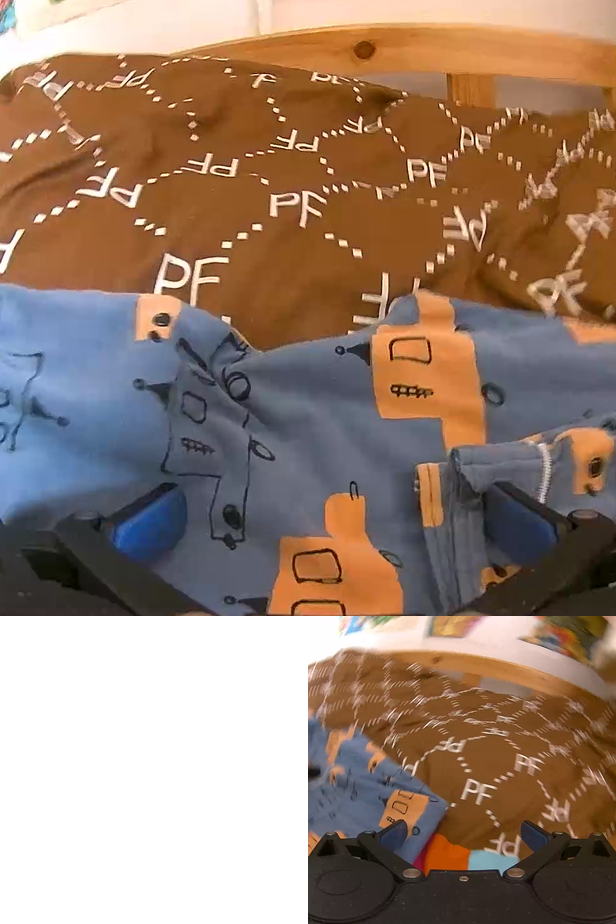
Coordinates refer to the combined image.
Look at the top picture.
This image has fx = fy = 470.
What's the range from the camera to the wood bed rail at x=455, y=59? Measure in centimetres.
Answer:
40.9 centimetres
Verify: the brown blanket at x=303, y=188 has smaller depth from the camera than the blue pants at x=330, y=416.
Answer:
no
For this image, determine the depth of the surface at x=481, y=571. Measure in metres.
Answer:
0.121 metres
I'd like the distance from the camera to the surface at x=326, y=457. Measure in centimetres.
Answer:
16.7 centimetres
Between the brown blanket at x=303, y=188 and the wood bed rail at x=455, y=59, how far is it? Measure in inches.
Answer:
10.7 inches
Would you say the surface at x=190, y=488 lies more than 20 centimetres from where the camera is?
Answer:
no
